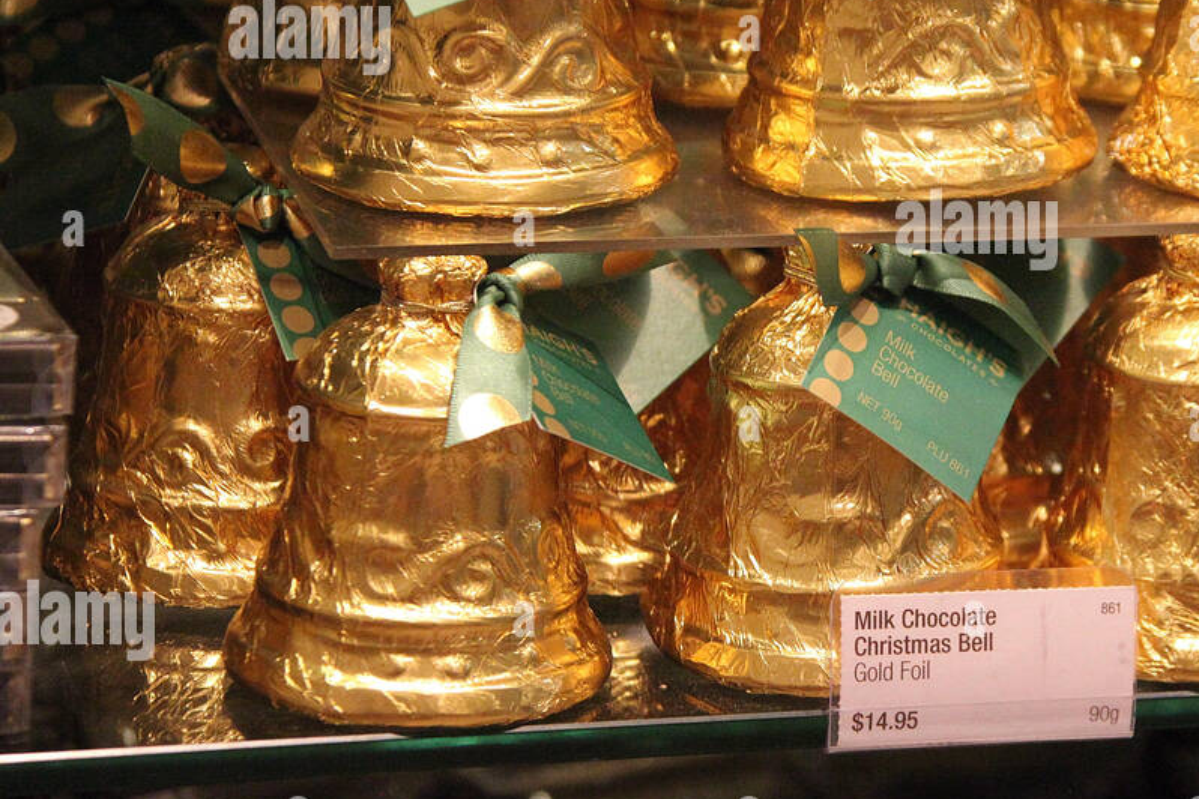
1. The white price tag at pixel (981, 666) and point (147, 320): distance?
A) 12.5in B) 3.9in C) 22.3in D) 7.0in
D)
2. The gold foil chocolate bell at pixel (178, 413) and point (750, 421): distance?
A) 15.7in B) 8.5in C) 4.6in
C)
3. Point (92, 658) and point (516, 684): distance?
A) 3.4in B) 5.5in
A)
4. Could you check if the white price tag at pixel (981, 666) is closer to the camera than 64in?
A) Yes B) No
A)
